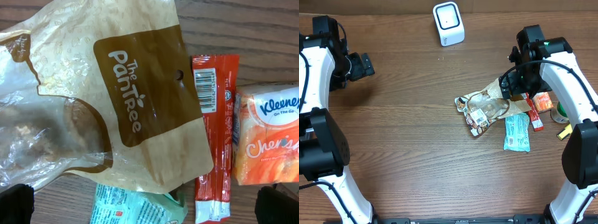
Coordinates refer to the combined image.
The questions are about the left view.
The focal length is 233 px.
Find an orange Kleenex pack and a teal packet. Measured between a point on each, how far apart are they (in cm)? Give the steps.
Orange Kleenex pack: pixel (276, 134), depth ≈ 16.3 cm
Teal packet: pixel (133, 213), depth ≈ 18.7 cm
Offset in the image plane ≈ 12.2 cm
Depth offset = 18.7 - 16.3 = 2.4 cm
Total distance = √(offset in the image plane² + depth offset²) = √(12.2² + 2.4²) = 12.4 cm
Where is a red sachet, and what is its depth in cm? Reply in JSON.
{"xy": [213, 141], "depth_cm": 18.1}
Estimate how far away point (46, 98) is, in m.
0.159
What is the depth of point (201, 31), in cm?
16.5
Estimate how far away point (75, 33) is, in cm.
14.4
